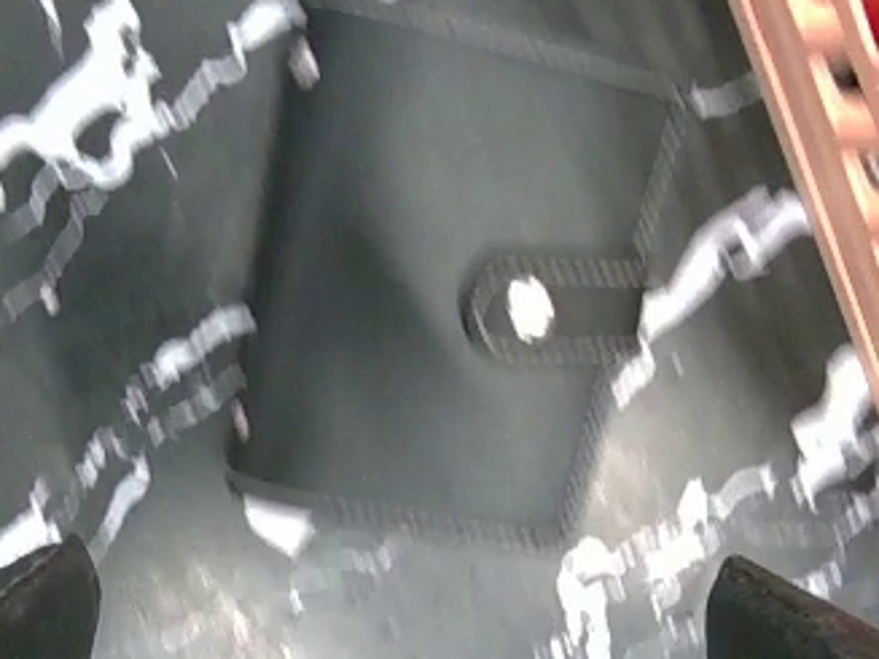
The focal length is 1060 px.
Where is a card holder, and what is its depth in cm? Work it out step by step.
Pixel: (471, 170)
Edge pixels: (396, 526), (502, 29)
Size in pixels = sqrt((502 - 396)**2 + (526 - 29)**2) = 508 px
Actual size ~ 11.1 cm
Distance = focal length * actual size / size in pixels = 1060 * 11.1 / 508 = 23.2 cm
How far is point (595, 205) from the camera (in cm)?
23.3
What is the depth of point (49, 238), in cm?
21.7
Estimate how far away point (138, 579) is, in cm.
23.8
